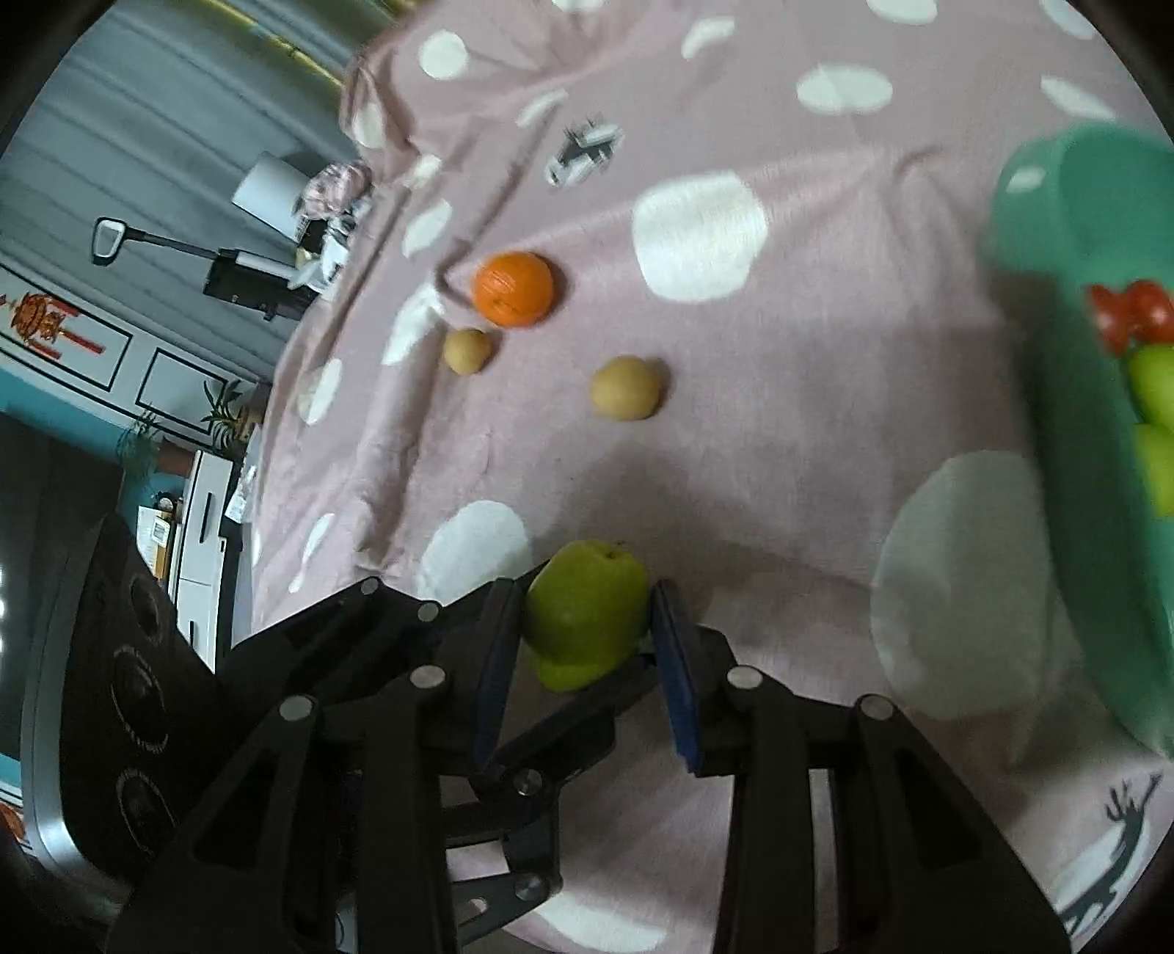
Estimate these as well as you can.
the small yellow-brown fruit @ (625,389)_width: 0.027 m
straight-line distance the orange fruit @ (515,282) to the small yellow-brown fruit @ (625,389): 0.092 m
